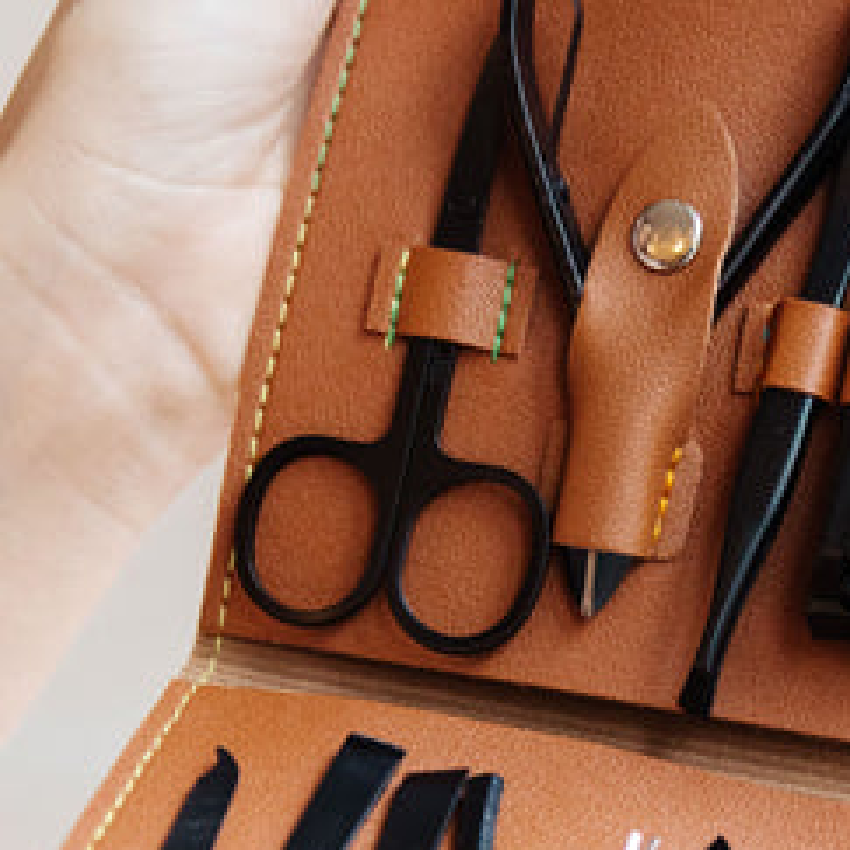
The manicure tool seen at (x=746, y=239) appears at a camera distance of 52.3 cm.
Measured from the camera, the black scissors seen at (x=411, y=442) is 52.7 cm away.
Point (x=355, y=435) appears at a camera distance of 53.2 cm.
